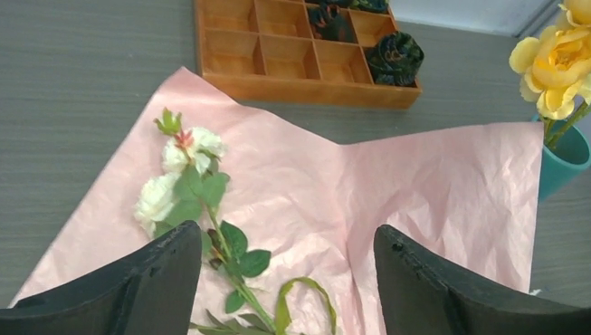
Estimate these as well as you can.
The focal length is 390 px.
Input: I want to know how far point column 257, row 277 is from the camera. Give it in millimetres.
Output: 443 millimetres.
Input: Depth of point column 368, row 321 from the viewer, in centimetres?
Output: 44.1 centimetres.
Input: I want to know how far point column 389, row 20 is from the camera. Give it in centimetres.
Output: 70.3 centimetres.
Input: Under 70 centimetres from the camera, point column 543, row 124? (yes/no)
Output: Yes.
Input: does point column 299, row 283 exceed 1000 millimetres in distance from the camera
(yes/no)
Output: No.
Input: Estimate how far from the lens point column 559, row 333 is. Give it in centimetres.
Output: 4.6 centimetres.
